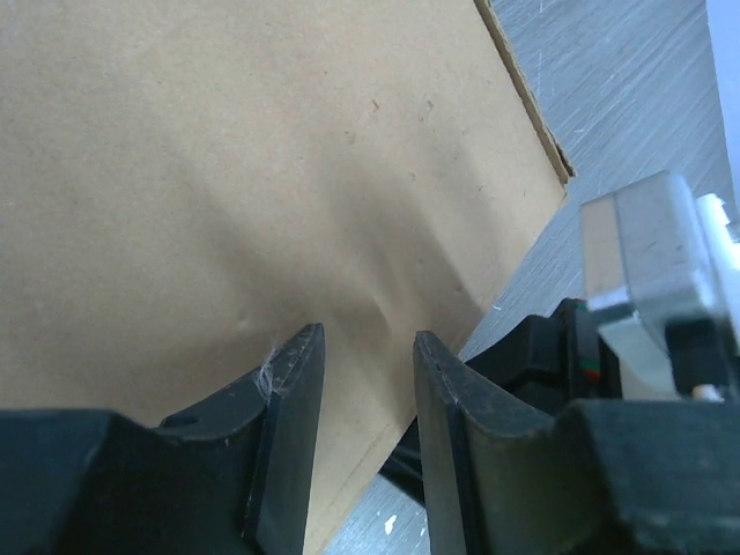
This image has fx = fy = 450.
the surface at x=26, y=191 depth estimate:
10 cm
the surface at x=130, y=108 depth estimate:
12 cm
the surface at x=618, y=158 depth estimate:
35 cm
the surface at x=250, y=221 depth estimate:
13 cm
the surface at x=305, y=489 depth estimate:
11 cm
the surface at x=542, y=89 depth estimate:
29 cm
